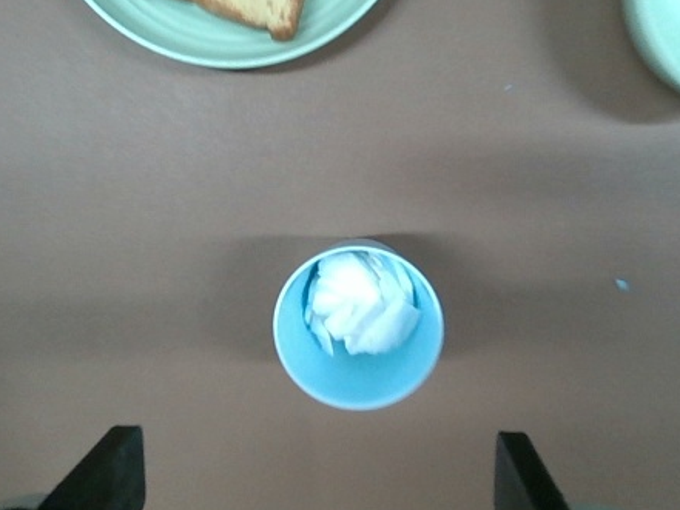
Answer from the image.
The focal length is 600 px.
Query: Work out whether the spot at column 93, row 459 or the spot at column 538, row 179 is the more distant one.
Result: The spot at column 538, row 179
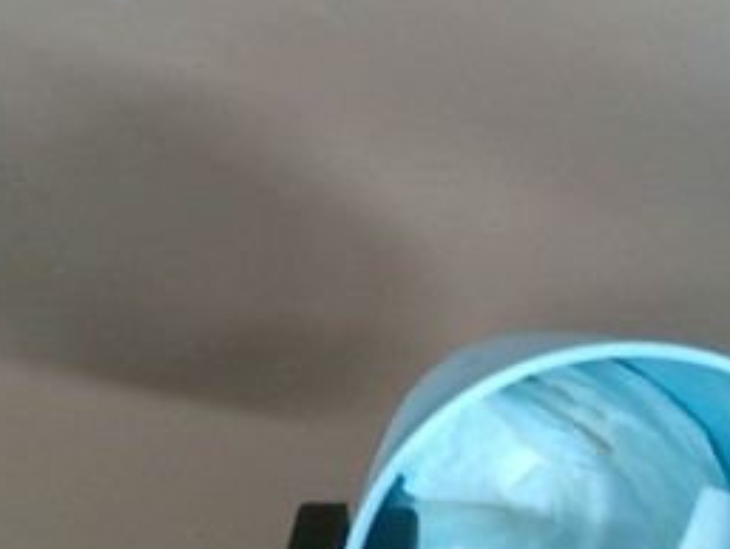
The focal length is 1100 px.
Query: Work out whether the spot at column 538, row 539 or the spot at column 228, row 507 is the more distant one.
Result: The spot at column 228, row 507
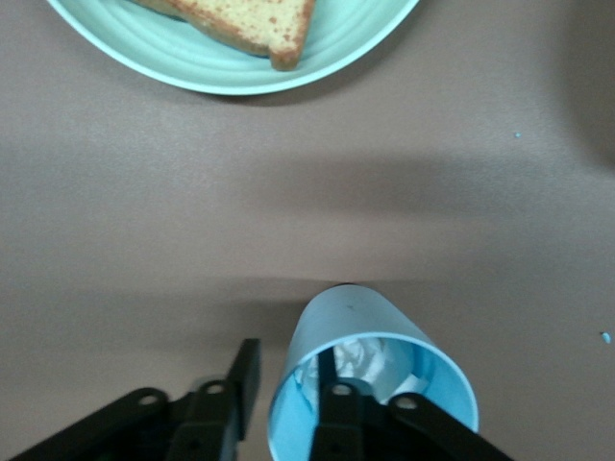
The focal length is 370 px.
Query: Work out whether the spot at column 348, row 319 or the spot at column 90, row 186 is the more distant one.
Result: The spot at column 90, row 186
